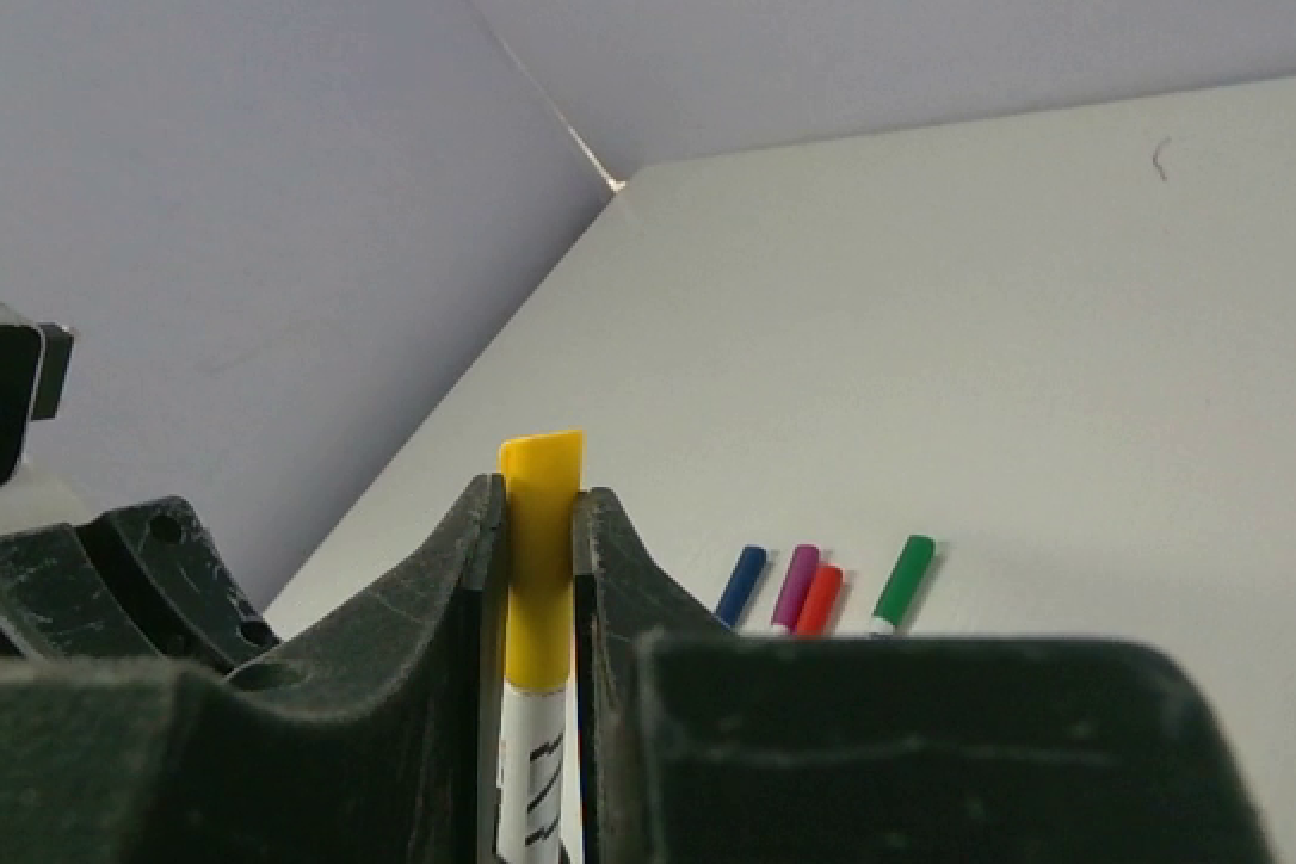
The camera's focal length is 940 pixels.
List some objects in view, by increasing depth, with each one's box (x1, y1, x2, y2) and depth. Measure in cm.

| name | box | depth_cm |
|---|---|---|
| green marker | [869, 535, 936, 637] | 39.6 |
| red marker | [795, 563, 843, 637] | 41.2 |
| purple marker | [771, 544, 821, 635] | 42.7 |

